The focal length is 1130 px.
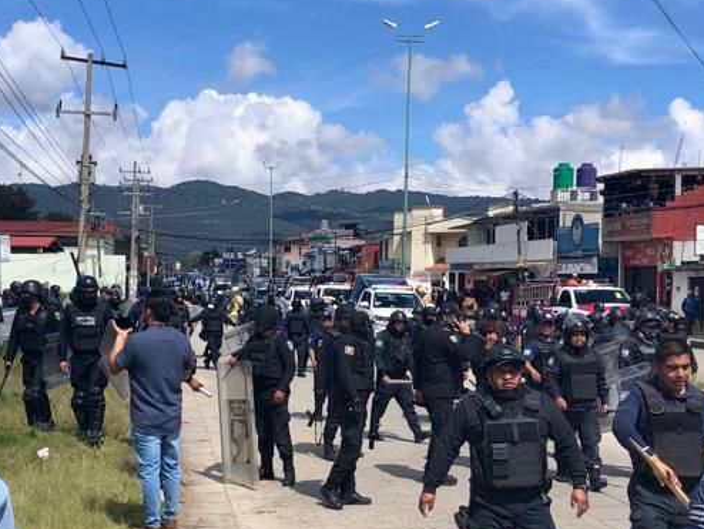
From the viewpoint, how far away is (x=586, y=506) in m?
6.36

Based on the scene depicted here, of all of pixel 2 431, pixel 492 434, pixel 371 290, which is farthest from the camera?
pixel 371 290

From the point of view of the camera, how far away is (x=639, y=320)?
16461 millimetres

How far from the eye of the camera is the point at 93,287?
12.4 m

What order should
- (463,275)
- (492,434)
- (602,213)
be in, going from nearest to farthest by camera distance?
1. (492,434)
2. (602,213)
3. (463,275)

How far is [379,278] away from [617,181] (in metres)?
24.1

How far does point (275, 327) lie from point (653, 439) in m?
4.98

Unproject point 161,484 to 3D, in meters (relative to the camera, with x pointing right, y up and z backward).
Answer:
(-1.43, -1.66, -8.40)

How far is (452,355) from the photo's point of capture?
461 inches

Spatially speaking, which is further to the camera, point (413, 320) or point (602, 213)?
point (602, 213)

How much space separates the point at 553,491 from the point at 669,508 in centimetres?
497

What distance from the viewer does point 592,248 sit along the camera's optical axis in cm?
5594

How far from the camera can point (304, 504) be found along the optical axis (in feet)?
33.7

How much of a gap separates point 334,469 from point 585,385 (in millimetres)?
2538

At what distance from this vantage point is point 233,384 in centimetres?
1059

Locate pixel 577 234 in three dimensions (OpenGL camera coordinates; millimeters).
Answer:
(11080, 1417, -56771)

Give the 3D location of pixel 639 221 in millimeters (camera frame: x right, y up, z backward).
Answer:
(12718, 1842, -51435)

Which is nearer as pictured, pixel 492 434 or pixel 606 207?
pixel 492 434

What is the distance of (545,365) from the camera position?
12074 millimetres

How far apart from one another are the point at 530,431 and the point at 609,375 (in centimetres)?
767

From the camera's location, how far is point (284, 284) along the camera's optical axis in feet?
222

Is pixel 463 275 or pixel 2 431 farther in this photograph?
pixel 463 275

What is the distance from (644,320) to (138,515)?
9.14 m
